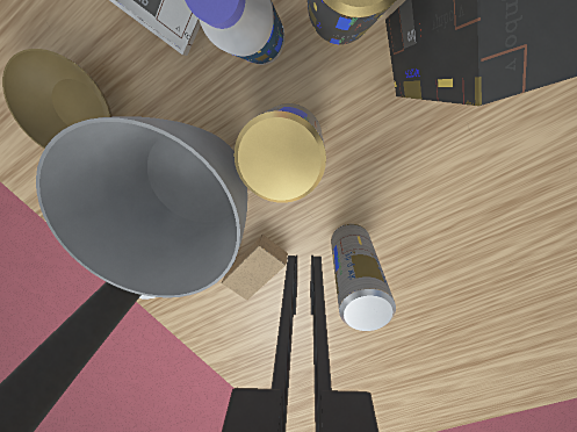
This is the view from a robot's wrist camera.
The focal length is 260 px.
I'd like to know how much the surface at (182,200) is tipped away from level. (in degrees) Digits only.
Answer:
0
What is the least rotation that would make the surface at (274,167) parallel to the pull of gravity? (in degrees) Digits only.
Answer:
90
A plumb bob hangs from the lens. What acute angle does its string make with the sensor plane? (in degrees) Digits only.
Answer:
63
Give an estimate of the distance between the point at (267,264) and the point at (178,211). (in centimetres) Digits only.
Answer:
13.9
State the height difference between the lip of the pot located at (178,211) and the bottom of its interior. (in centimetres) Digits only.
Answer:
11.7
